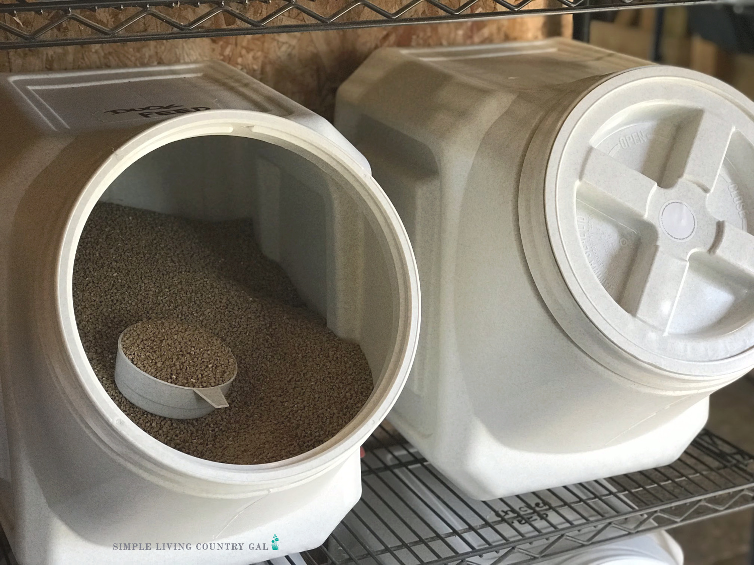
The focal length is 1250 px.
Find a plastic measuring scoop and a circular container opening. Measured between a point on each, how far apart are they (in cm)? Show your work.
Plastic measuring scoop: at (167, 392), depth ≈ 89.0 cm
Circular container opening: at (253, 288), depth ≈ 105.7 cm
Offset in the image plane ≈ 8.7 cm
Depth offset = 105.7 − 89.0 = 16.7 cm
Total distance = √(offset in the image plane² + depth offset²) = √(8.7² + 16.7²) = 18.8 cm
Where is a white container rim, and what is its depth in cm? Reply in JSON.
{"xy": [182, 462], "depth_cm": 81.4}
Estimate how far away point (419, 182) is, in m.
1.009
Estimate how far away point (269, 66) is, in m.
1.166
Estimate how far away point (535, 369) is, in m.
0.971
